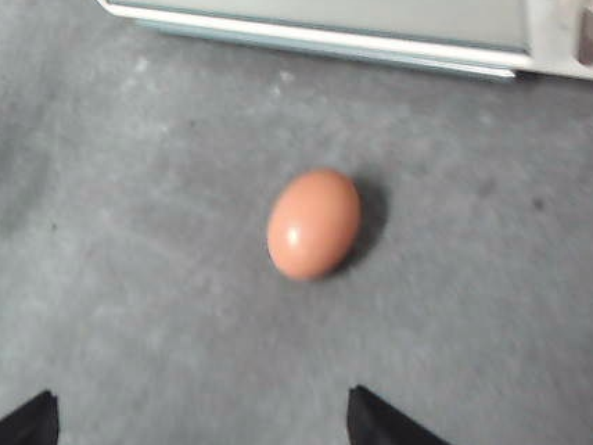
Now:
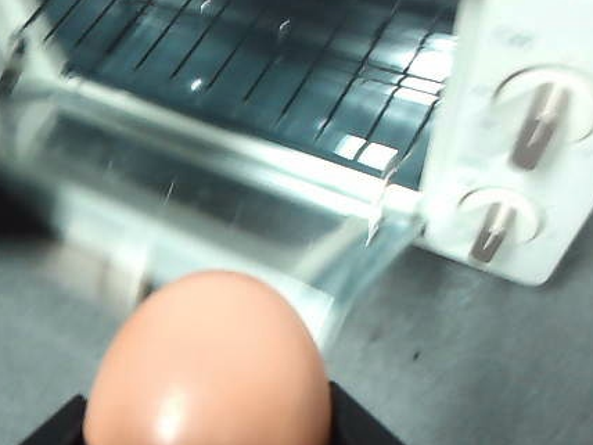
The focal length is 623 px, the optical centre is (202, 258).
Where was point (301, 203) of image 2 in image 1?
[382, 56]
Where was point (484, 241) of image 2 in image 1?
[588, 31]
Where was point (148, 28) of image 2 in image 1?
out of view
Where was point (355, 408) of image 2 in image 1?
on the gripper
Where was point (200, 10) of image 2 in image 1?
out of view
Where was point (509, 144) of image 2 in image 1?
out of view
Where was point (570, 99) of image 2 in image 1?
out of view
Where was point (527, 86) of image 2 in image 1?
out of view
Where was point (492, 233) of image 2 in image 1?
out of view
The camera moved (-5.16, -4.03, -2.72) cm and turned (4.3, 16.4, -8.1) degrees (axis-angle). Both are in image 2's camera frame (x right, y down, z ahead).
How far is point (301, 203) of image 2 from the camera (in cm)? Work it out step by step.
Match in image 1: (382, 56)
Lens distortion: small
With the camera's turn undone = (382, 56) rotated by (-4.3, -16.4, 8.1) degrees = (219, 128)
Shift in x = 219 − 301 = -82 px
Pixels from centre = 219 − 202 = 17 px
Depth = (focal length × move right − pixels from centre × move ahead) / shift = (623 × (-5.16) − 17 × (-2.72)) / (-82) = (-3214.68 − (-46.24)) / (-82) = -3168.44 / (-82) = 38.6 cm
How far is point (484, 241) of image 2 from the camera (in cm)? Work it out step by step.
Match in image 1: (588, 31)
Lens distortion: small
With the camera's turn undone = (588, 31) rotated by (-4.3, -16.4, 8.1) degrees = (389, 144)
Shift in y = 144 − 241 = -97 px
Pixels from centre = 144 − 258 = -114 px
Depth = (focal length × move down − pixels from centre × move ahead) / shift = (623 × (-4.03) − (-114) × (-2.72)) / (-97) = (-2510.69 − 310.08) / (-97) = -2820.77 / (-97) = 29.1 cm
